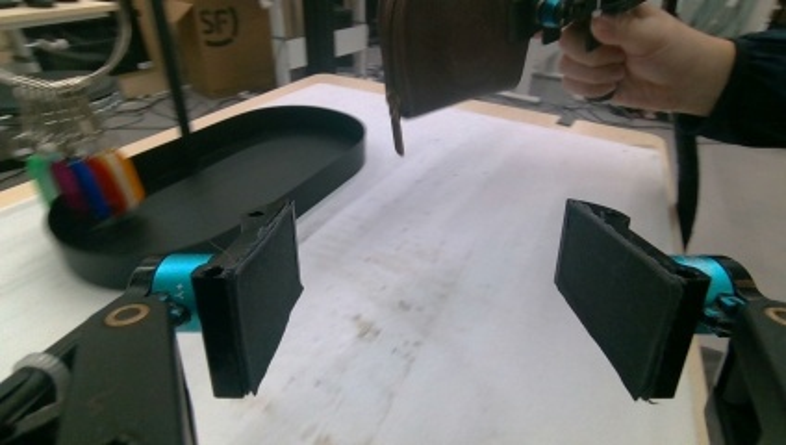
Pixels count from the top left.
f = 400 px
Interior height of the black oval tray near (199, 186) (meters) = 0.03 m
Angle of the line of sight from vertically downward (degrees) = 55 degrees
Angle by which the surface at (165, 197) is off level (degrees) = 2 degrees
